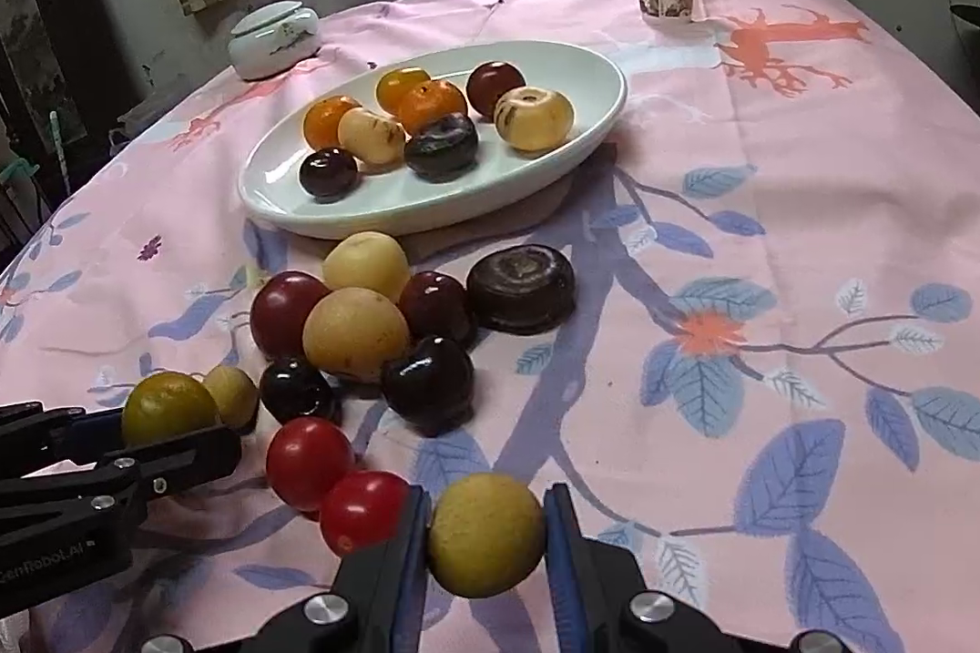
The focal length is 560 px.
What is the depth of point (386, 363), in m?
0.203
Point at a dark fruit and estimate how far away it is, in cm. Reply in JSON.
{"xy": [521, 290], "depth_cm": 21.9}
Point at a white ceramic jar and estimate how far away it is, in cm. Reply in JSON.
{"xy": [278, 35], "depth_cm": 61.6}
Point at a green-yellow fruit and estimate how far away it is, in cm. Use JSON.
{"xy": [485, 540], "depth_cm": 10.5}
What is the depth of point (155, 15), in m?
1.252
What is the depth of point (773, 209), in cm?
24.1
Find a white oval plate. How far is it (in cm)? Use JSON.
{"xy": [561, 67], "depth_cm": 36.5}
